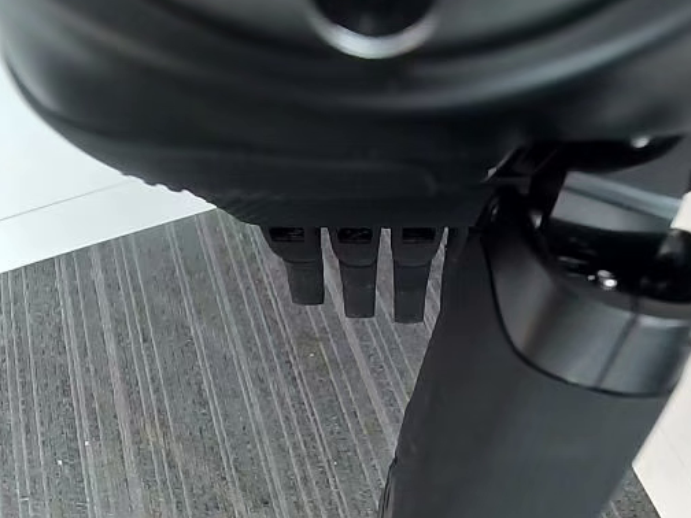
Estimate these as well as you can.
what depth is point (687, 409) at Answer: Roughly 348 millimeters.
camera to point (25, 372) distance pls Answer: About 588 millimeters from the camera.
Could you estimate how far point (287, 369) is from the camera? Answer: Its depth is about 553 millimeters.
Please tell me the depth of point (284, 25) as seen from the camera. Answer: It's roughly 50 millimeters from the lens.
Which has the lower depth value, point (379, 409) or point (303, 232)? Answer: Point (303, 232).
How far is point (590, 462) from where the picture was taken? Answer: About 57 millimeters from the camera.
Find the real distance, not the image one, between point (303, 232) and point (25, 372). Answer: Best guess: 646 millimeters.
